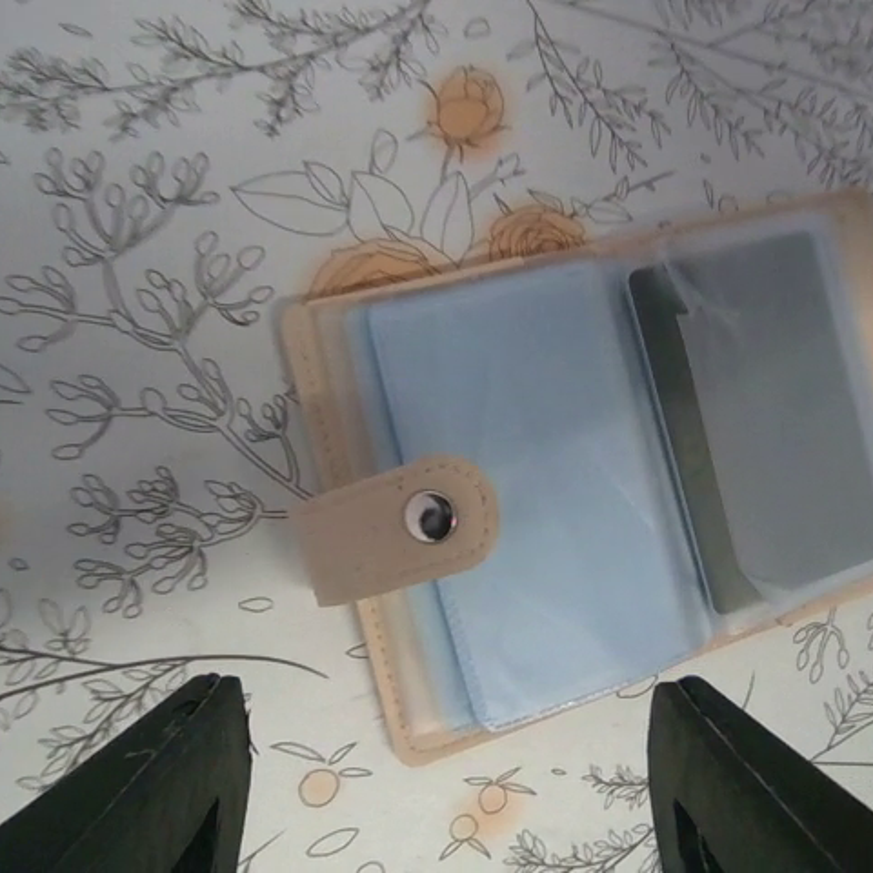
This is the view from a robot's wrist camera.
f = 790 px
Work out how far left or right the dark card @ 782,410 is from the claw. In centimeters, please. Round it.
Maybe 8cm to the right.
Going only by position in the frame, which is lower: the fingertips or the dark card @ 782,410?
In the frame, the fingertips appear lower than the dark card @ 782,410.
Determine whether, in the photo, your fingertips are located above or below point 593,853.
The fingertips appear above point 593,853 in the photo.
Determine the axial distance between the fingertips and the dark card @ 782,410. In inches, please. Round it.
It's 4in.
